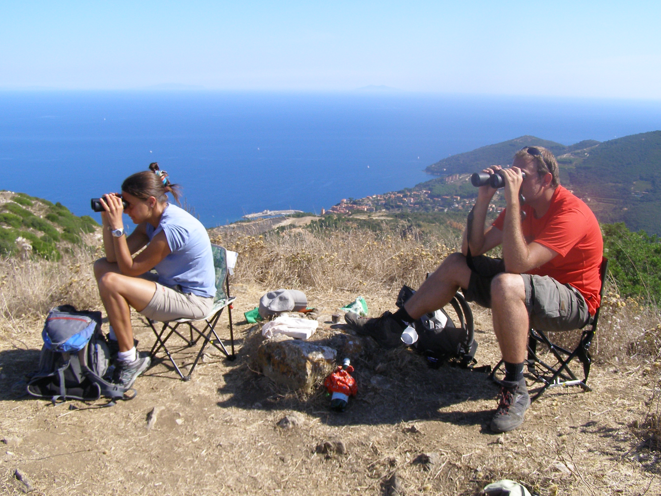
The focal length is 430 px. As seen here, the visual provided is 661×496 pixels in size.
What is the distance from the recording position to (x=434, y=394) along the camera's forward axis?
266 centimetres

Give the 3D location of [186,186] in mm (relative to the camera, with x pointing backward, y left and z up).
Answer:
(-50752, 17083, 7275)

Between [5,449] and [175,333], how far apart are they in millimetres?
1445

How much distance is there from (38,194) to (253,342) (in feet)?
179

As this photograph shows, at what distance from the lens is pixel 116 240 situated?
2636 millimetres

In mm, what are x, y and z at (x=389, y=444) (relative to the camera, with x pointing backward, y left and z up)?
(-2243, -309, -1027)

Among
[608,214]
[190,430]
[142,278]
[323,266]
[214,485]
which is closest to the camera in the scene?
[214,485]

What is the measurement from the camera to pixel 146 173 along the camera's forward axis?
2730mm

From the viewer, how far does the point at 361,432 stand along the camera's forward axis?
2.36 meters

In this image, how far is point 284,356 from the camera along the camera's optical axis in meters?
2.78

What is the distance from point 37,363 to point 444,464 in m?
2.96

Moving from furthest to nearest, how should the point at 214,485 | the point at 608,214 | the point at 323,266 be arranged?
the point at 608,214 → the point at 323,266 → the point at 214,485

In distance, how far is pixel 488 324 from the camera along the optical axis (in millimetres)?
3831

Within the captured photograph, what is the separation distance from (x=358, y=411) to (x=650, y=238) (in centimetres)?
832

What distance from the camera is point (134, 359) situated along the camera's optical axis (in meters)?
2.80

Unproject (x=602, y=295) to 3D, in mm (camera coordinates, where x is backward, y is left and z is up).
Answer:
(-2616, -1676, -294)

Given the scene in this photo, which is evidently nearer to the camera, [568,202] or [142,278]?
[568,202]

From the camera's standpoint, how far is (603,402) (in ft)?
8.23

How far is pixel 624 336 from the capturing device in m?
3.12

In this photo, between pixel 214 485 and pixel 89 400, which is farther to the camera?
pixel 89 400

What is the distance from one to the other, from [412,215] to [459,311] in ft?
41.0

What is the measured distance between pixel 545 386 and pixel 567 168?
25.4 m

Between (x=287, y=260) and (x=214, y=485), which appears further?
(x=287, y=260)
